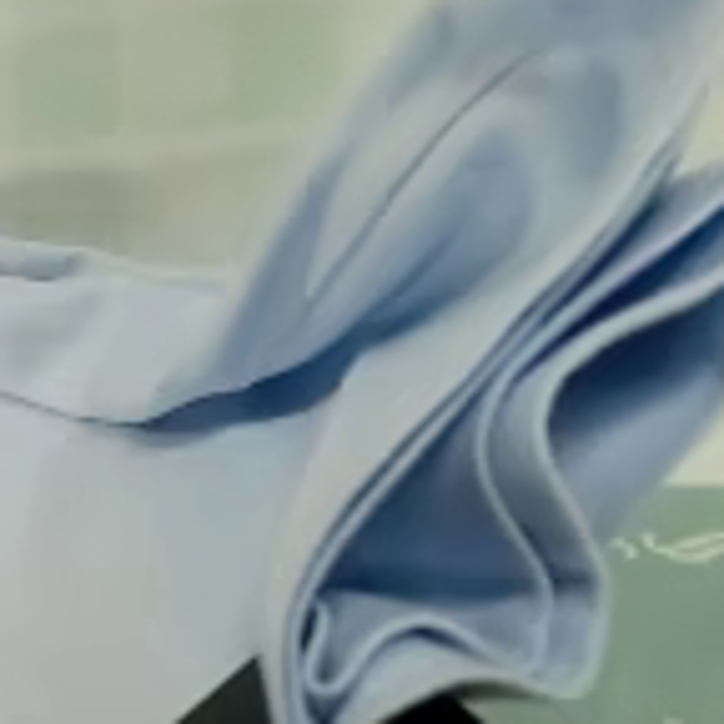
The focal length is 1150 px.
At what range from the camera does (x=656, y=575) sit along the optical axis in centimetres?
35.3

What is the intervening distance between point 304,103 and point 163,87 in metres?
0.05

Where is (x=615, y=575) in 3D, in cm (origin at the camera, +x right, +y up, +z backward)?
(7.8, -6.6, -35.6)

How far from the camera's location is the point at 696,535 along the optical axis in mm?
350

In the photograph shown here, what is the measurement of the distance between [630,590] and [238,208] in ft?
0.57

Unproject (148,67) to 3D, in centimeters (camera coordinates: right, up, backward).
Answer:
(-7.1, 9.8, -38.9)

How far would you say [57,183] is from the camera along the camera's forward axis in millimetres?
399

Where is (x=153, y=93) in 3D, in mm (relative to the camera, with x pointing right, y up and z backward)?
(-70, 90, -389)

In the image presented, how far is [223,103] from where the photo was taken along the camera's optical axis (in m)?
0.38

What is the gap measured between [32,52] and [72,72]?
1.7cm

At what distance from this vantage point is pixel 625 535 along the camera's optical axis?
1.164ft

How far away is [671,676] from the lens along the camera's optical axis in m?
0.35

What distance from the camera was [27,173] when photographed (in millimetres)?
402

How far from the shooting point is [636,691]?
356mm

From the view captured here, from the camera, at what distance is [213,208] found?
385mm

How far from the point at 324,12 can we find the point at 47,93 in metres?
0.10

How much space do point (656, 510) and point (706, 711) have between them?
0.06m

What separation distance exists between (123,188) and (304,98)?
0.229ft
